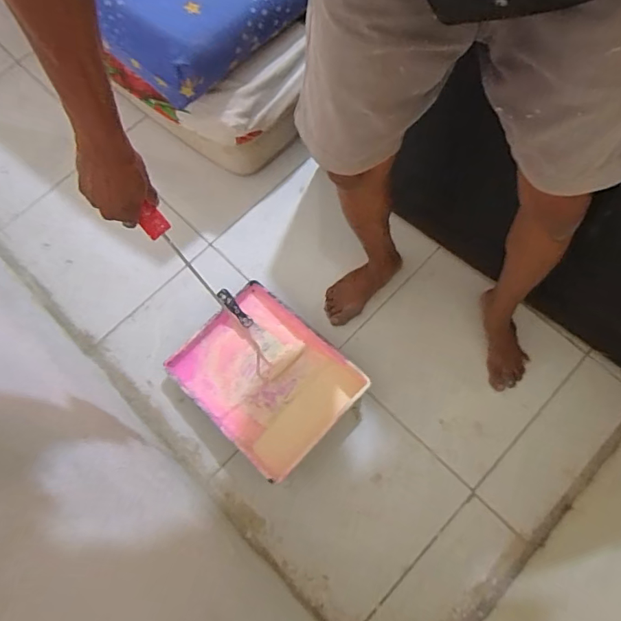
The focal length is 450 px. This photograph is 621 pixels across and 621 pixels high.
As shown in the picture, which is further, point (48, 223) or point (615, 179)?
point (48, 223)

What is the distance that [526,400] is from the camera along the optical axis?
0.972m

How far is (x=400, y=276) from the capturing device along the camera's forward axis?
1078 millimetres

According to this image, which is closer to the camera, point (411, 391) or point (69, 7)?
point (69, 7)

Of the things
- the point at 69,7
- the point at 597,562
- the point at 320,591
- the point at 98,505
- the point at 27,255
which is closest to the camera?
the point at 69,7

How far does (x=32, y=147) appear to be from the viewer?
1274 millimetres

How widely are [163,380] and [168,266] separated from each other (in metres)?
0.279

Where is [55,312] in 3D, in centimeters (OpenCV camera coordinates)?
(-59.0, 0.7, 105.7)

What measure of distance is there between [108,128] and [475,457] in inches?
34.72

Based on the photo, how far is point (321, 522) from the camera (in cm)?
91.3

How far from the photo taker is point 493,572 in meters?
0.884

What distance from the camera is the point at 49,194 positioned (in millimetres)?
1220

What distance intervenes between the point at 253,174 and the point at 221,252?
0.245m

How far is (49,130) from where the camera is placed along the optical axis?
129.8 cm

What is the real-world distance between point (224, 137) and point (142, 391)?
0.584 metres

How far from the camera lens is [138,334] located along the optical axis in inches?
41.36

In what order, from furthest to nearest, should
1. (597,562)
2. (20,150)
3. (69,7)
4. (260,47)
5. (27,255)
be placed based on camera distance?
(20,150) → (27,255) → (260,47) → (597,562) → (69,7)

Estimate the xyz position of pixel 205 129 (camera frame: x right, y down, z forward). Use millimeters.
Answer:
(-225, -387, 991)

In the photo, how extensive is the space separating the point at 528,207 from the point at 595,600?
0.614 metres

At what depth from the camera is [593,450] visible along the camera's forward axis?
37.36 inches

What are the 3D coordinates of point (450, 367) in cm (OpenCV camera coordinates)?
(31.2, 12.8, 100.4)

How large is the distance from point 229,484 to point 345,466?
0.246 metres

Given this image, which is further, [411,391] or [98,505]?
[411,391]
